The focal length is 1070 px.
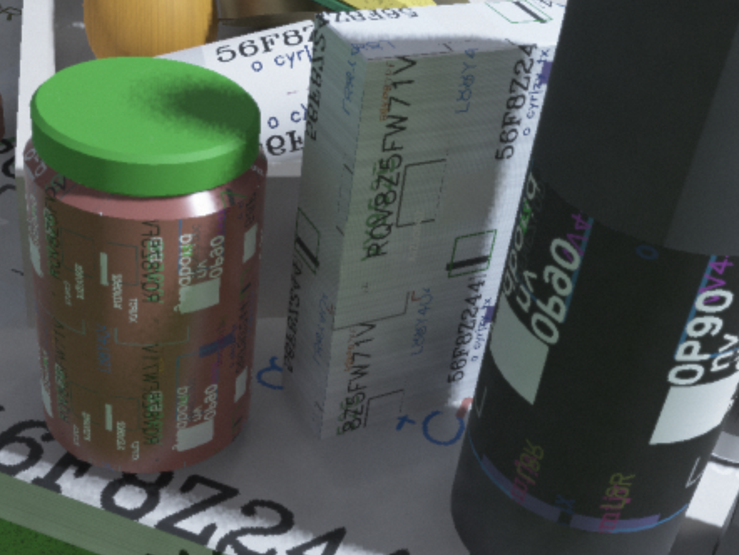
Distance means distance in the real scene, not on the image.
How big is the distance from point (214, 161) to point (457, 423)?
171 mm

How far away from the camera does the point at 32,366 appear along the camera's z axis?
0.450m

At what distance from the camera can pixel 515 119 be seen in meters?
0.382

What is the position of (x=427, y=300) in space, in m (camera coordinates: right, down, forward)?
(0.022, 0.009, 0.414)

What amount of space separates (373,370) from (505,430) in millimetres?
82

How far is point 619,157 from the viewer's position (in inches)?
11.18

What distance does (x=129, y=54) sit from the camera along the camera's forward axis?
2.008 feet

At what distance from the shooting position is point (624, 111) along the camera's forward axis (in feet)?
0.911

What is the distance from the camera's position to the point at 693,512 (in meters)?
0.423

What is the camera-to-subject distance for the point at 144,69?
0.376 metres

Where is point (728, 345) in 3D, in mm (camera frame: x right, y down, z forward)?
(108, 20, 313)

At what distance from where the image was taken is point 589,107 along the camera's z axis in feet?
0.941

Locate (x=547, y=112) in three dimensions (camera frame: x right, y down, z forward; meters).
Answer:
(0.052, -0.048, 0.309)

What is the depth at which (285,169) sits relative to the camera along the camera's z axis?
1.496ft
